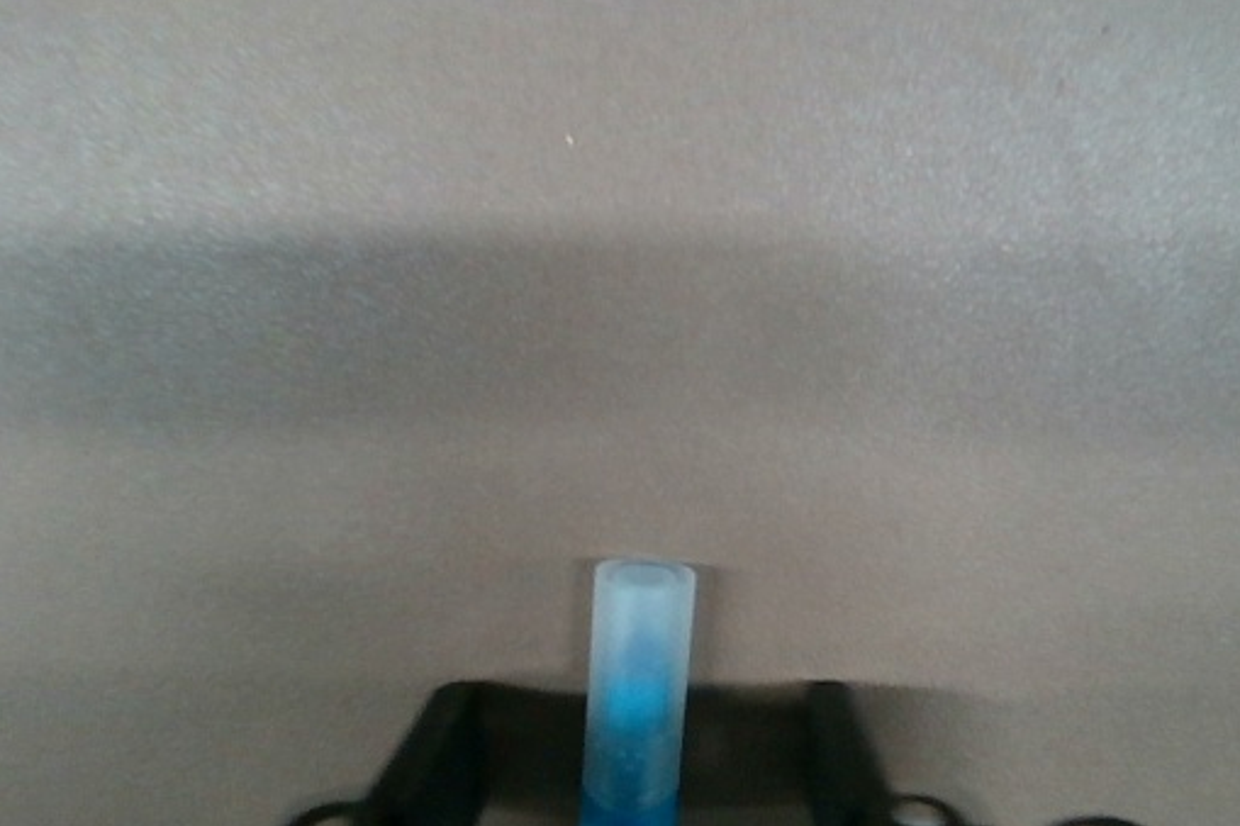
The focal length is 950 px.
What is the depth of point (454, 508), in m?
0.15
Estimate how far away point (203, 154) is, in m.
0.14
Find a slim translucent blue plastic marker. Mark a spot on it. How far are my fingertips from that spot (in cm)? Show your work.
Where the fingertips would meet: pixel (642, 724), depth ≈ 16.4 cm
Slim translucent blue plastic marker: pixel (637, 756), depth ≈ 13.9 cm
Ahead = object depth − fingertip depth = 13.9 − 16.4 = -2.5 cm
Right of the fingertips ≈ 0.1 cm
Down from the fingertips ≈ -0.4 cm
Total distance = √(ahead² + right² + down²) = √((-2.5)² + 0.1² + (-0.4)²) = 2.5 cm
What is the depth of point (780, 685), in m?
0.15
